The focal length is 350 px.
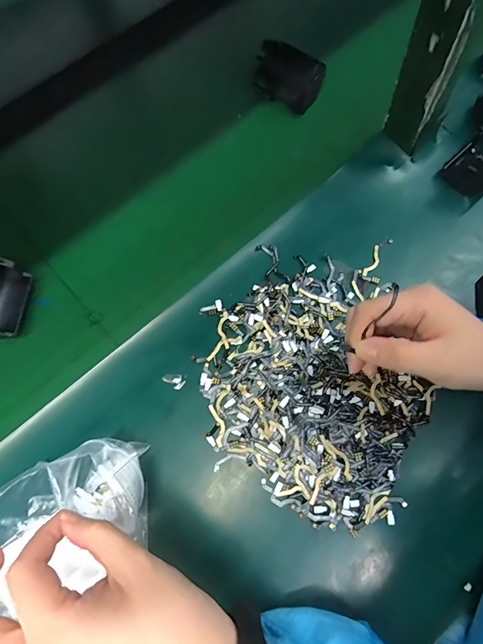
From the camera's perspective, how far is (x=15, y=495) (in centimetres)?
29.7

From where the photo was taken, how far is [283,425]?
0.292m

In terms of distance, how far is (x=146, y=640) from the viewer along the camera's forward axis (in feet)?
0.535

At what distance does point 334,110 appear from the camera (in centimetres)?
41.9

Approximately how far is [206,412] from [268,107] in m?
0.361

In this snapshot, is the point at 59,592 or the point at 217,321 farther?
the point at 217,321

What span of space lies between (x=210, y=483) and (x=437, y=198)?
1.216 feet

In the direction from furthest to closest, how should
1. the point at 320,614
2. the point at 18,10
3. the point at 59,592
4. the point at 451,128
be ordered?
1. the point at 18,10
2. the point at 451,128
3. the point at 320,614
4. the point at 59,592

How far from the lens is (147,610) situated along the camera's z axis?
0.172 metres

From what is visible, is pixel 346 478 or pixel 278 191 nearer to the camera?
pixel 346 478

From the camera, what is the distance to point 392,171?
15.17 inches

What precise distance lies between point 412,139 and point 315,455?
0.336 meters

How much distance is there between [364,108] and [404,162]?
0.070m

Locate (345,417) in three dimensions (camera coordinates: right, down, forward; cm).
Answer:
(9.0, 8.3, 28.8)

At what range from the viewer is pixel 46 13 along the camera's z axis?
0.664 meters

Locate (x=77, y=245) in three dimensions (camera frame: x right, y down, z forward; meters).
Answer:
(-0.176, -0.080, 0.411)

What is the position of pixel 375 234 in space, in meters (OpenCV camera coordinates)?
(0.139, -0.087, 0.362)

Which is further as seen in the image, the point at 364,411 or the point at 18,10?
the point at 18,10

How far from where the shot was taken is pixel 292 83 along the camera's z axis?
0.440 metres

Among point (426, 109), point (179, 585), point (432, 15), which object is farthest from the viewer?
point (426, 109)

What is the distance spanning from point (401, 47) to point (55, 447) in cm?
46.8

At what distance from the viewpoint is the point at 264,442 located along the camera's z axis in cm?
29.1

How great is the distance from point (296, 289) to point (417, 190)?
0.176 metres
